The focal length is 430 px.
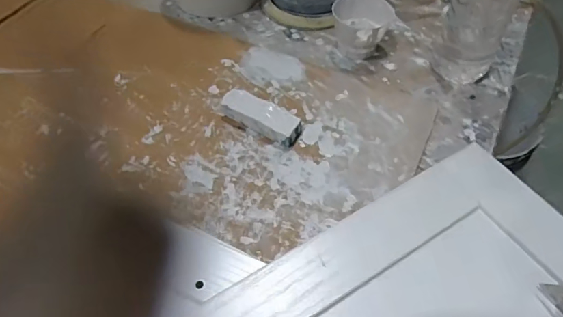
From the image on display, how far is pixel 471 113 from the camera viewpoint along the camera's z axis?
17.04 inches

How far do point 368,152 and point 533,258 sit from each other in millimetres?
162

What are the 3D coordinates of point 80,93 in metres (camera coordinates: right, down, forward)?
(-0.202, -0.065, 0.435)

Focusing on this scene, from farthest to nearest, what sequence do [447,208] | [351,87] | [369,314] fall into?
[351,87]
[447,208]
[369,314]

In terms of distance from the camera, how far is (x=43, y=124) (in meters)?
0.407

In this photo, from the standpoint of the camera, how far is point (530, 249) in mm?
272

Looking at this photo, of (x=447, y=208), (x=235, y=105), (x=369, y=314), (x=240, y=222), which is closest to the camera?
(x=369, y=314)

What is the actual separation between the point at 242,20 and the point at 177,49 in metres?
0.094

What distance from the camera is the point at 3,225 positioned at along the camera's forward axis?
1.106ft

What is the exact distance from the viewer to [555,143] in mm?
1459

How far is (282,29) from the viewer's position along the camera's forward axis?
51.4 cm

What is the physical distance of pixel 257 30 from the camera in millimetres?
513

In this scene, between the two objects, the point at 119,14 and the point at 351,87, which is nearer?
the point at 351,87

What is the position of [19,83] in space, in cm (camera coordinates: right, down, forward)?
(-26.7, -7.7, 44.2)

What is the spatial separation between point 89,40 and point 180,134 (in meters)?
0.193

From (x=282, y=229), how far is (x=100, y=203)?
148 millimetres

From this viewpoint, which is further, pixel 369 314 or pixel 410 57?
pixel 410 57

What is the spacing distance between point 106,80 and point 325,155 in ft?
0.783

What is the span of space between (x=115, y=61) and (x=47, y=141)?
0.120 metres

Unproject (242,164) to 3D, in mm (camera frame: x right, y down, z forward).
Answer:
(-35, 5, 381)

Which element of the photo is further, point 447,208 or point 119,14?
point 119,14

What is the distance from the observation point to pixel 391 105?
1.420ft

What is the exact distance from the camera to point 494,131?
41.6 centimetres
